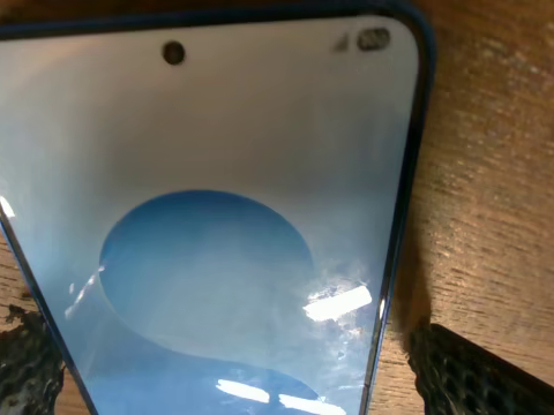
Is the point at (525, 73) nearer the camera than the point at (379, 380) is?
yes
What is the distance between the point at (436, 366) and the point at (99, 383), measured point to point? I need it in cm. Roughly is fine.
8
how far away is the point at (435, 394) from the point at (139, 288)
I need it in cm. Roughly is fine.
7
Give me the range from the camera to the point at (436, 366). I need it in cm. Roughly is fine.
9
Give the 3D distance separating the point at (51, 394) and the point at (379, 380). I need it in cm. Roughly is fine.
9
